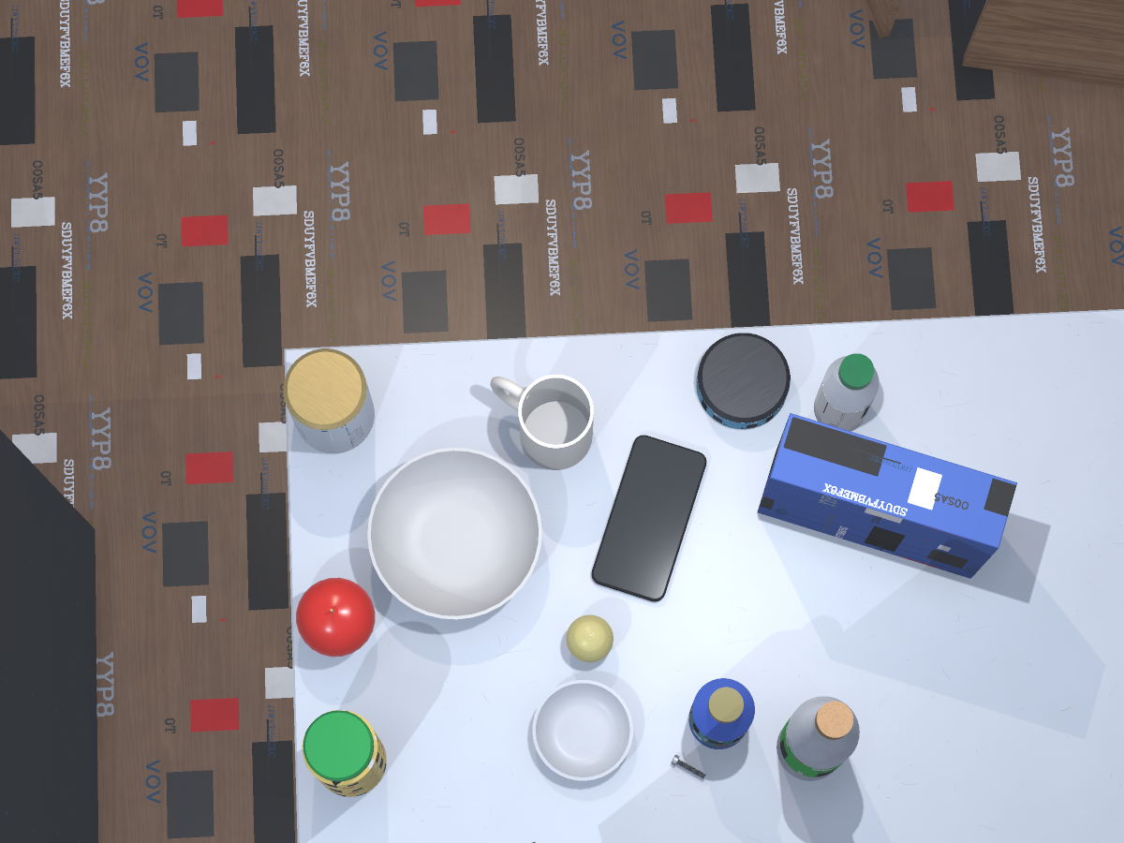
range to the can at (329, 400) - 7.8 feet
the phone at (649, 518) depth - 8.1 feet
the bowl at (583, 730) depth (from camera) - 8.0 feet
